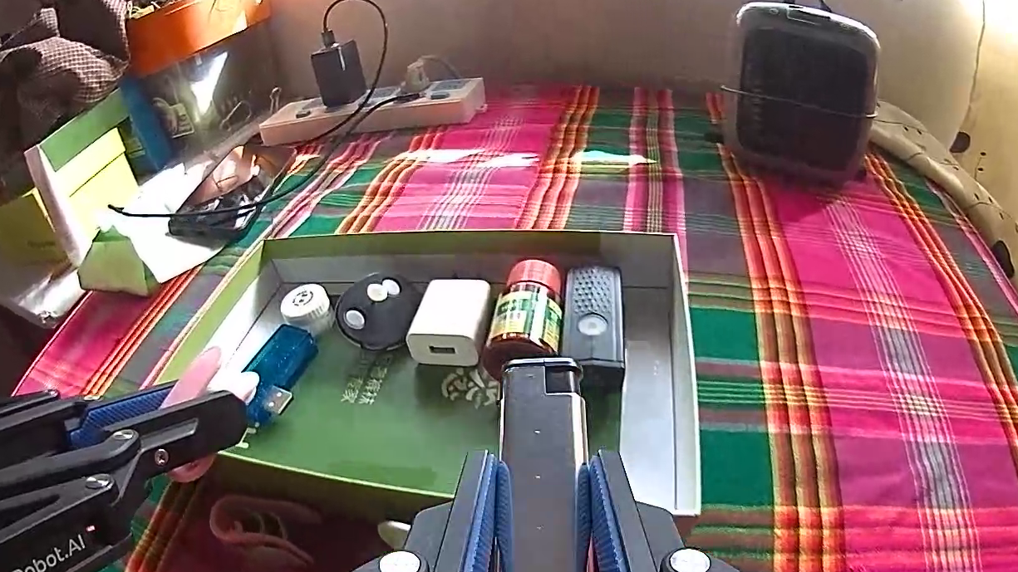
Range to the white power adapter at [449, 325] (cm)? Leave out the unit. 22.5
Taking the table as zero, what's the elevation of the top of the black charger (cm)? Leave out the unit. 8.9
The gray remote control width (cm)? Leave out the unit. 2.5
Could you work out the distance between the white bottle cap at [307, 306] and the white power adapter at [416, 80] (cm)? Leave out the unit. 33.2
